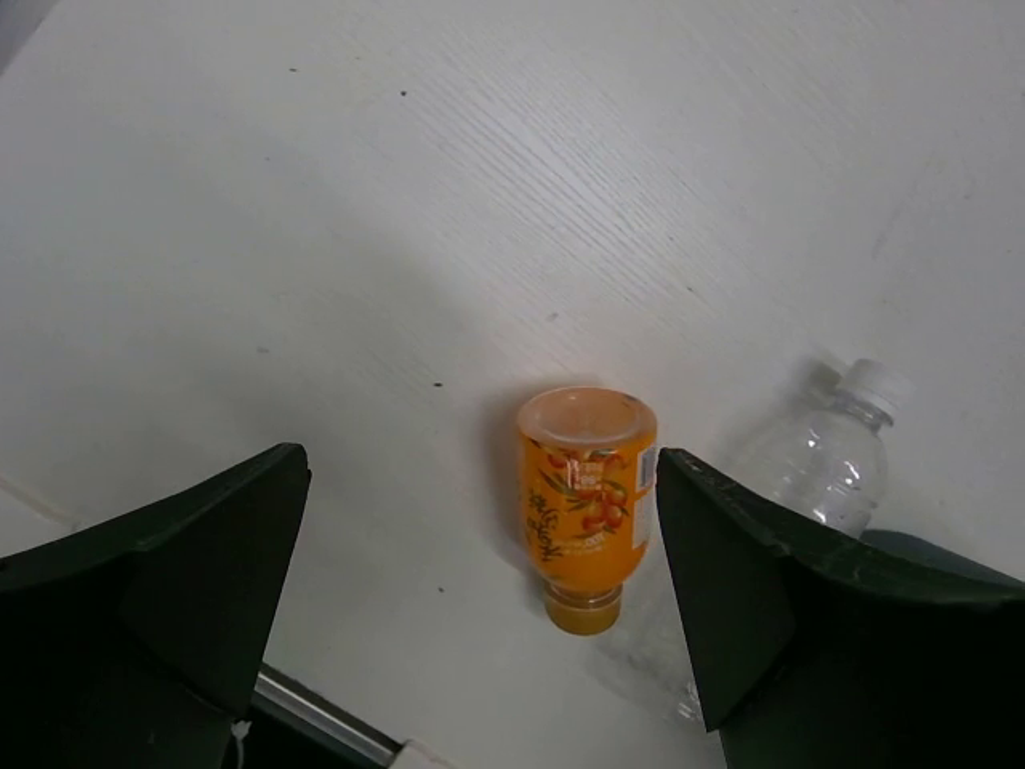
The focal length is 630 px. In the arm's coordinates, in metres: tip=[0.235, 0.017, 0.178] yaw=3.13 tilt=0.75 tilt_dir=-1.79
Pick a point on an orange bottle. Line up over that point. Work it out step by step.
Orange bottle: pixel (585, 436)
Where the gripper would land: (428, 374)
Gap right in the picture: about 0.060 m
Gap up in the picture: about -0.019 m
Picture right, in the arm's axes = (cos(yaw), sin(yaw)) = (cos(3.13), sin(3.13)) = (-1.000, 0.012)
Picture up, in the arm's axes = (-sin(yaw), cos(yaw)) = (-0.012, -1.000)
Move = gap right * picture right + gap up * picture up = 0.060 * (-1.000, 0.012) + (-0.019) * (-0.012, -1.000) = (-0.060, 0.020) m
New position = tip + move = (0.235, 0.017) + (-0.060, 0.020) = (0.175, 0.037) m
Length of the move = sqrt((-0.060)^2 + 0.020^2) = 0.063 m
Lined up before the move (within 0.02 m)? 0.063 >= 0.02, so no
